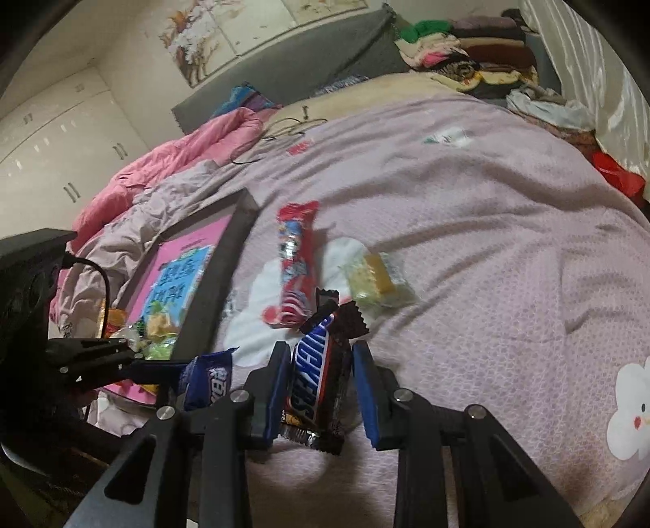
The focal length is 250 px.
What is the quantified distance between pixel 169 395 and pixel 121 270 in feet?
1.381

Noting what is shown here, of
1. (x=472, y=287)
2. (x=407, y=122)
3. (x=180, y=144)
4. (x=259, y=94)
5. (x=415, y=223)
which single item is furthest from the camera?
(x=259, y=94)

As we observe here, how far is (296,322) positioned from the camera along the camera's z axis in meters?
0.168

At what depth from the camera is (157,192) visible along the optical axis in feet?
1.851

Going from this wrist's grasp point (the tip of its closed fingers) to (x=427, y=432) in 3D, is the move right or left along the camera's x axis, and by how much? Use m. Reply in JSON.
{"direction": "right", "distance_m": 0.029}

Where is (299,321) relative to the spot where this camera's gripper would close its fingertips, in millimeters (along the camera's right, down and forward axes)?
(-17, -11, 37)

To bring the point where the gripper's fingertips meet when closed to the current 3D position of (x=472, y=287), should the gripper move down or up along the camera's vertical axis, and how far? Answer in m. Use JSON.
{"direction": "up", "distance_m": 0.034}

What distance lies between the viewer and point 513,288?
121 mm

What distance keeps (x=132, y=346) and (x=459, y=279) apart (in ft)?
0.916

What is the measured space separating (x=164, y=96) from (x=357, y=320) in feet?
9.913

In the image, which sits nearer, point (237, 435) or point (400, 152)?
point (237, 435)

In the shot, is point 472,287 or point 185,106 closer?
point 472,287

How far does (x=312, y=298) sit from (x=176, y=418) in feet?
0.413

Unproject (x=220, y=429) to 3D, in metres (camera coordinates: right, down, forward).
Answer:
(-0.030, 0.043, 0.060)

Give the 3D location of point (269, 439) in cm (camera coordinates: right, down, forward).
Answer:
(-1.6, 4.8, 6.5)

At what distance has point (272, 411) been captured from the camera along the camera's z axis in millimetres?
75

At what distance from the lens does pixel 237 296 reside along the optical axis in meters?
0.225

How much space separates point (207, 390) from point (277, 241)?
16.0 centimetres

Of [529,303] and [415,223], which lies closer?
[529,303]

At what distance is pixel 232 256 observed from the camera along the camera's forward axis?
269 millimetres

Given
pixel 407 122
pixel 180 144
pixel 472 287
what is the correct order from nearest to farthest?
pixel 472 287 → pixel 407 122 → pixel 180 144

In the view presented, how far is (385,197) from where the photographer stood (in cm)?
21.4

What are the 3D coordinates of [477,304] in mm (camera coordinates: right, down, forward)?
(92, 12, 128)

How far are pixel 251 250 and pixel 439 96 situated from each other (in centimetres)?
61.1

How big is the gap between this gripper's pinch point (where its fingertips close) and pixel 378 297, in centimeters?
4.5

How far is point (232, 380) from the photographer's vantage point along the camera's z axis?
172mm

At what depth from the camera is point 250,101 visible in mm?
1573
